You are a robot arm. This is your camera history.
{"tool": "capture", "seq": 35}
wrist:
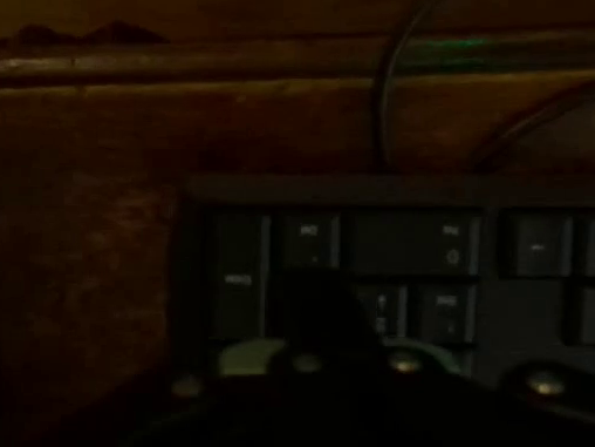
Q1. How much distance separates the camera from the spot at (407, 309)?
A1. About 24.3cm.

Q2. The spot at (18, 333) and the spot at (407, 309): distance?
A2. ~12.0cm

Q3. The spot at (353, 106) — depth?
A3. 25.5cm or so.

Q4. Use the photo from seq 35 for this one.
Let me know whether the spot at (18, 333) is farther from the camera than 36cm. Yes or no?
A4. no

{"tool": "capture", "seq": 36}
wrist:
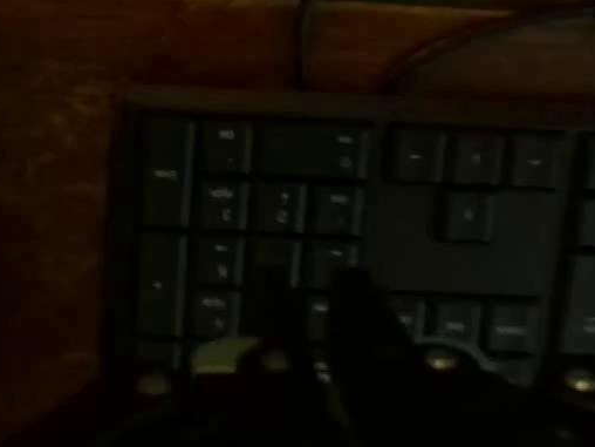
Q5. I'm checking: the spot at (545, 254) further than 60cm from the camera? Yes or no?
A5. no

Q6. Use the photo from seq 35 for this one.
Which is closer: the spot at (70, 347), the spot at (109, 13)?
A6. The spot at (70, 347).

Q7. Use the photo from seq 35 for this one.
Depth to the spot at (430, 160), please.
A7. 26.0cm, roughly.

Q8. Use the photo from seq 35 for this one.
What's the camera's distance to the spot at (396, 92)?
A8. I'd say 25.5cm.

